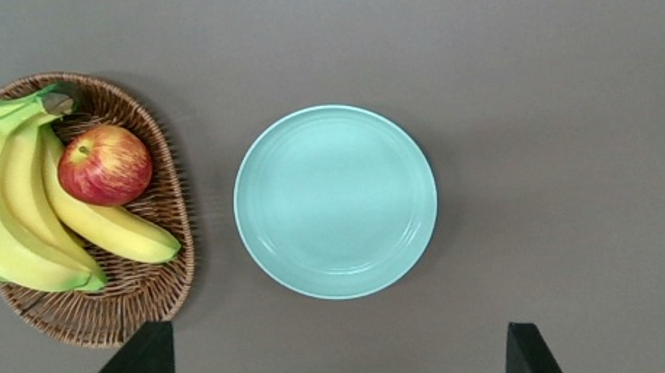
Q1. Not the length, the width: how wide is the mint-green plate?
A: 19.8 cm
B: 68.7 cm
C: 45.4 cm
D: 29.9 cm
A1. A

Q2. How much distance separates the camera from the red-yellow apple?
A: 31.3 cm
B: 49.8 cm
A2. B

